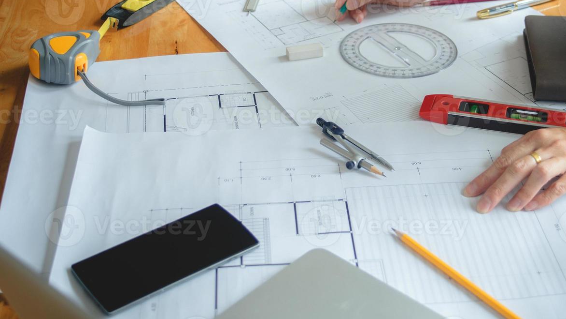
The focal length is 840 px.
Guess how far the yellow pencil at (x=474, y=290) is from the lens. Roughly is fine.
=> 668mm
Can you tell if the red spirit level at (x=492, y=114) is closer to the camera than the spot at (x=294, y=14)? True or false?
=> true
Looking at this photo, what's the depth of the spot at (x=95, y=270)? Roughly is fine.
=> 661mm
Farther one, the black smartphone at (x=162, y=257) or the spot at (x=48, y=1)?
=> the spot at (x=48, y=1)
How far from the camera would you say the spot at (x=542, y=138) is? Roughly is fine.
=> 761mm
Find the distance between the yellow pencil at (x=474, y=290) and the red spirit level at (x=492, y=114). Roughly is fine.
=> 207mm
